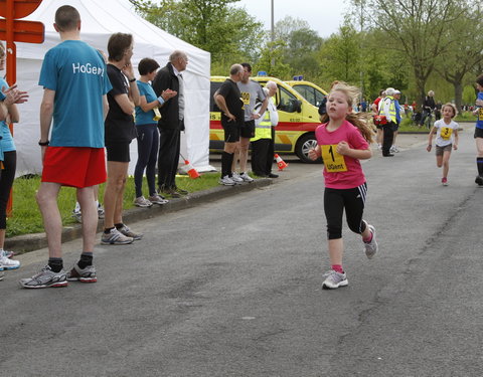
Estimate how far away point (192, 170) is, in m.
14.023
